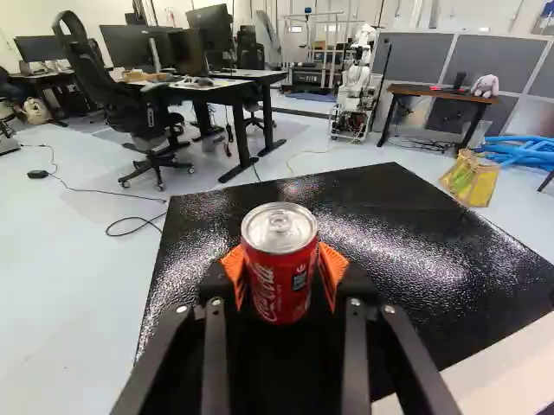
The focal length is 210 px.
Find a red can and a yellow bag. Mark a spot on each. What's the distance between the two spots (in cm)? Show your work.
Red can: at (278, 229), depth ≈ 14.7 cm
Yellow bag: at (470, 181), depth ≈ 166.4 cm
Gap across the image ≈ 154.5 cm
Depth gap = 166.4 - 14.7 = 151.7 cm
Distance = √(gap across the image² + depth gap²) = √(154.5² + 151.7²) = 216.5 cm
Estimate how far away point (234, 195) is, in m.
0.368
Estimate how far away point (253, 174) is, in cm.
208.6
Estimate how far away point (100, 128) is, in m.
3.250
